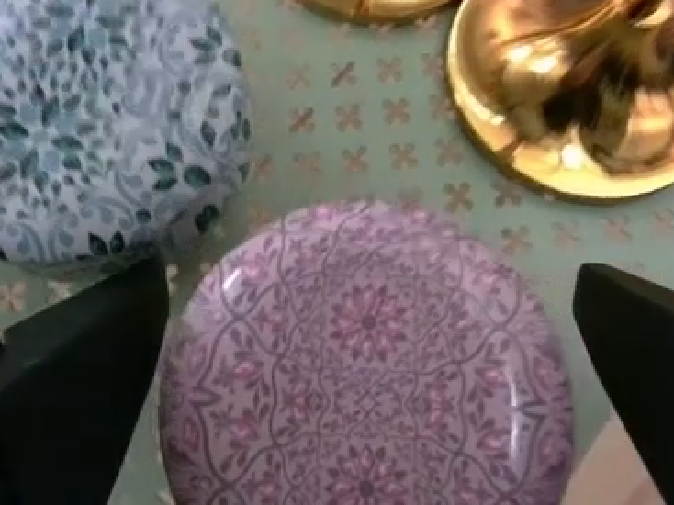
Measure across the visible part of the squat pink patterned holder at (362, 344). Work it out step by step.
Real span ≈ 5.8 cm
Edge pixels: (164, 354), (559, 354)
Span in pixels = 559 − 164 = 395 px
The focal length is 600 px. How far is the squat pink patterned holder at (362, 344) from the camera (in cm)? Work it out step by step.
Depth = focal length × real span / span in pixels = 600 × 5.8 / 395 = 8.8 cm
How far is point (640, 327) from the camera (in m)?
0.088
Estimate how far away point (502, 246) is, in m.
0.130
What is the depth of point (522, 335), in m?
0.086
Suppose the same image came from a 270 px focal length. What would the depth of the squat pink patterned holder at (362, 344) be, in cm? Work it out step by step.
Depth = focal length × real span / span in pixels = 270 × 5.8 / 395 = 4.0 cm
